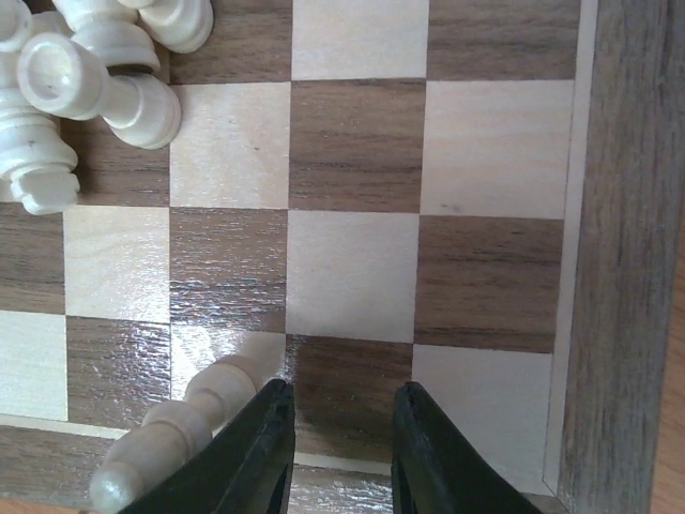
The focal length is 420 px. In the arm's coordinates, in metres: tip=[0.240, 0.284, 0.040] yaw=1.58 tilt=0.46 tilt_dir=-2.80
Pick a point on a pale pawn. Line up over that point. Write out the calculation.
Pale pawn: pixel (65, 80)
Going straight down, the gripper lands at: (351, 390)
Offset right in the image ≈ -0.044 m
Offset up in the image ≈ 0.064 m
Image right, in the arm's axes = (cos(yaw), sin(yaw)) = (cos(1.58), sin(1.58)) = (-0.009, 1.000)
Image up, in the arm's axes = (-sin(yaw), cos(yaw)) = (-1.000, -0.009)
Move = offset right * image right + offset up * image up = -0.044 * (-0.009, 1.000) + 0.064 * (-1.000, -0.009) = (-0.064, -0.045) m
New position = tip + move = (0.240, 0.284) + (-0.064, -0.045) = (0.176, 0.239) m
Distance to move = sqrt((-0.064)^2 + (-0.045)^2) = 0.078 m
Lined up before the move (within 0.02 m)? 0.078 >= 0.02, so no
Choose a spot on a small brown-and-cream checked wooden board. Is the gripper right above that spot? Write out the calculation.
Small brown-and-cream checked wooden board: pixel (346, 220)
Going straight down, the gripper lands at: (351, 390)
Offset right in the image ≈ -0.001 m
Offset up in the image ≈ 0.040 m
Image right, in the arm's axes = (cos(yaw), sin(yaw)) = (cos(1.58), sin(1.58)) = (-0.009, 1.000)
Image up, in the arm's axes = (-sin(yaw), cos(yaw)) = (-1.000, -0.009)
Move = offset right * image right + offset up * image up = -0.001 * (-0.009, 1.000) + 0.040 * (-1.000, -0.009) = (-0.040, -0.001) m
New position = tip + move = (0.240, 0.284) + (-0.040, -0.001) = (0.200, 0.283) m
Distance to move = sqrt((-0.040)^2 + (-0.001)^2) = 0.040 m
Lined up (within 0.02 m)? 0.040 >= 0.02, so no
